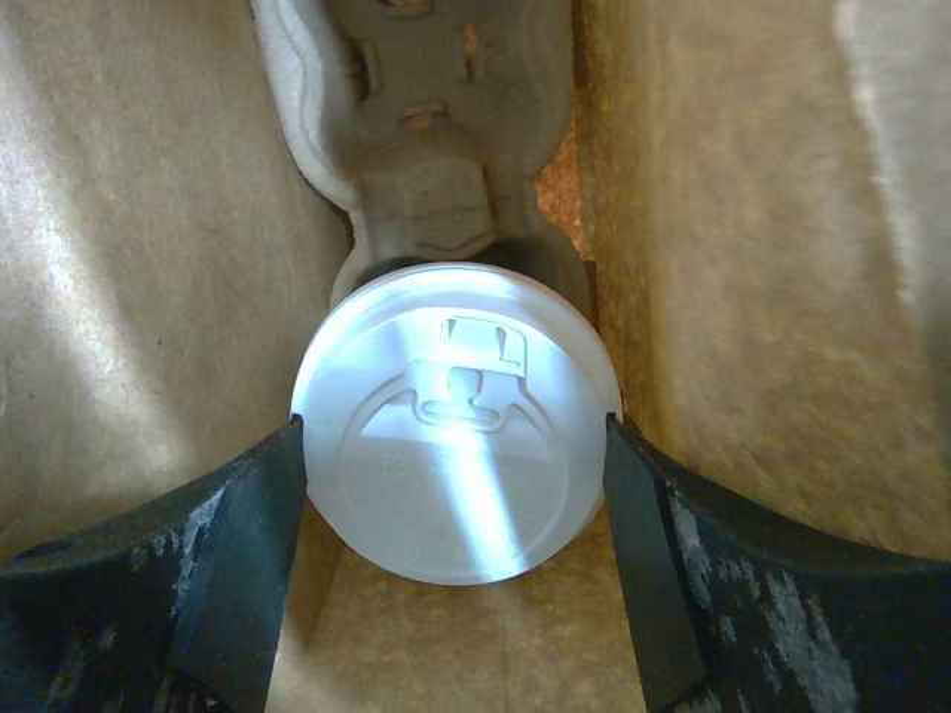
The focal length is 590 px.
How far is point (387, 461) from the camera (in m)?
0.15
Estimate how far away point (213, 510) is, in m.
0.09
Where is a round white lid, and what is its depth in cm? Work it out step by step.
Pixel: (456, 389)
Edges: (417, 578), (487, 266)
Span in pixels = √((487 − 417)² + (578 − 266)²) = 320 px
Physical span ≈ 8.3 cm
Depth = focal length × physical span / span in pixels = 590 × 8.3 / 320 = 15.3 cm
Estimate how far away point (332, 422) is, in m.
0.14
